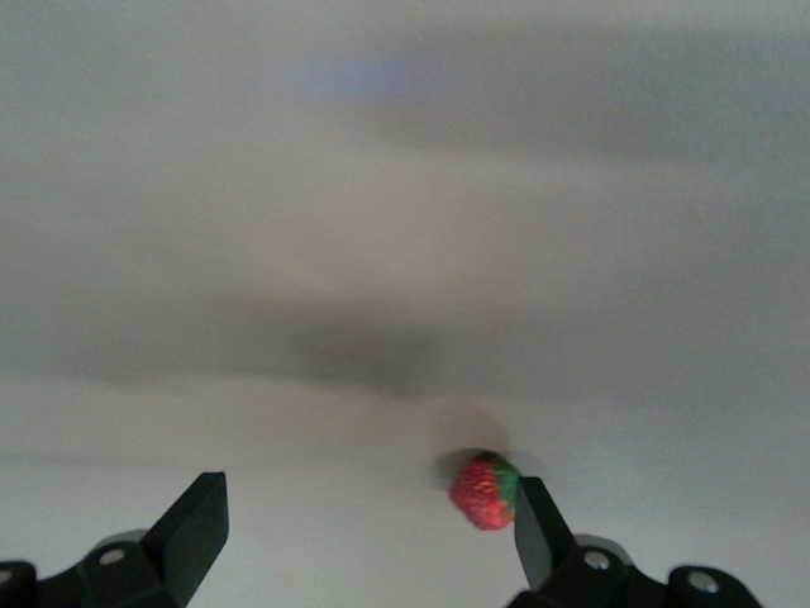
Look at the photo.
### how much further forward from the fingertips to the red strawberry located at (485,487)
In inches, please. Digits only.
2.0

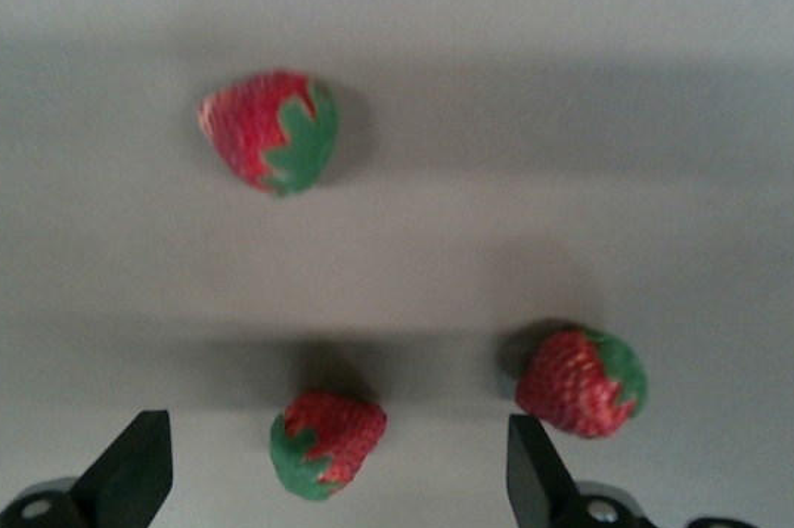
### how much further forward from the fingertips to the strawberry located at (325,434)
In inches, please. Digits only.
0.2

